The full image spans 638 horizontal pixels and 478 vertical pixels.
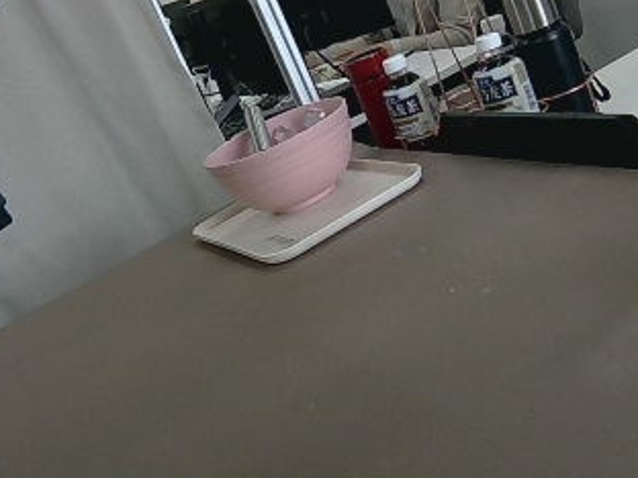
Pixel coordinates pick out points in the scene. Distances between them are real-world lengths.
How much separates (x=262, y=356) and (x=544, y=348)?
27.3 centimetres

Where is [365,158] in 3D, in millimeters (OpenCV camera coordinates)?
(63, -110, 1278)

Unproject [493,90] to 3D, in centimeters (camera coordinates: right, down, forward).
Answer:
(20.8, -17.6, 110.8)

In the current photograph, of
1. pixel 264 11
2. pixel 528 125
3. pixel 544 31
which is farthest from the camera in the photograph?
pixel 264 11

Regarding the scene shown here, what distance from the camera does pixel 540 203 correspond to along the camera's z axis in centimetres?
86.5

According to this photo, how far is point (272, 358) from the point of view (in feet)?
2.637

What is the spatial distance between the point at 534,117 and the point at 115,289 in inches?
22.73

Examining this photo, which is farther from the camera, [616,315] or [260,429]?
[260,429]

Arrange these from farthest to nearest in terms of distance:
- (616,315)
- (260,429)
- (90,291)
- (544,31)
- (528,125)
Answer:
(90,291) > (544,31) > (528,125) > (260,429) > (616,315)

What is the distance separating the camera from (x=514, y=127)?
1.002 meters

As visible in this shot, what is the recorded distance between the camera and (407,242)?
92.5 centimetres

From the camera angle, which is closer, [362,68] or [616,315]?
[616,315]

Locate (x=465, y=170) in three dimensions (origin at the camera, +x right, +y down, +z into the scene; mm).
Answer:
(164, -77, 1051)

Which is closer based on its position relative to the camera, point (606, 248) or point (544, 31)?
point (606, 248)

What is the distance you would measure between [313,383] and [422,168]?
462 mm

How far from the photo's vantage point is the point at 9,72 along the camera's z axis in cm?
181.9

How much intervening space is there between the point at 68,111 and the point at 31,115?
0.070 meters

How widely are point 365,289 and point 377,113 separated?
19.63 inches

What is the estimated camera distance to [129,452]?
29.79 inches

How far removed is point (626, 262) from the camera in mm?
689

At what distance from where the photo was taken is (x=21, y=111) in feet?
6.030

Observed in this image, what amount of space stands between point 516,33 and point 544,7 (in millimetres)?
47

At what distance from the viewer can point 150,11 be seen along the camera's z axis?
1.909m
